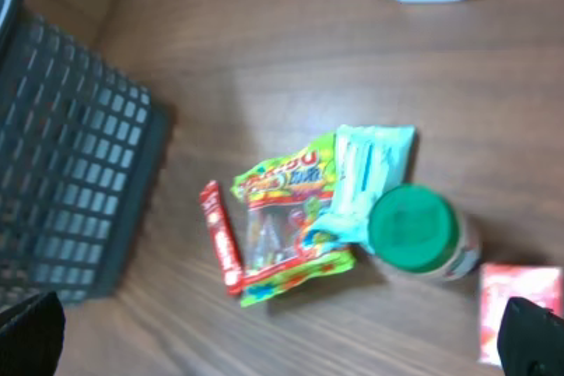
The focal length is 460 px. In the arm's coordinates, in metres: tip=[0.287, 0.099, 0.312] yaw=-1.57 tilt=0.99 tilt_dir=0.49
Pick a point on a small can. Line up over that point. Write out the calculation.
Small can: at (423, 238)
Where the gripper would land: (538, 337)
Offset right in the picture ≈ -0.052 m
Offset up in the picture ≈ 0.067 m
Picture right, in the arm's axes = (cos(yaw), sin(yaw)) = (cos(-1.57), sin(-1.57)) = (0.001, -1.000)
Picture up, in the arm's axes = (-sin(yaw), cos(yaw)) = (1.000, 0.001)
Move = offset right * picture right + offset up * picture up = -0.052 * (0.001, -1.000) + 0.067 * (1.000, 0.001) = (0.067, 0.052) m
New position = tip + move = (0.287, 0.099) + (0.067, 0.052) = (0.354, 0.151) m
Distance to move = sqrt(0.067^2 + 0.052^2) = 0.085 m
Lined up before moving (within 0.02 m)? 0.085 >= 0.02, so no
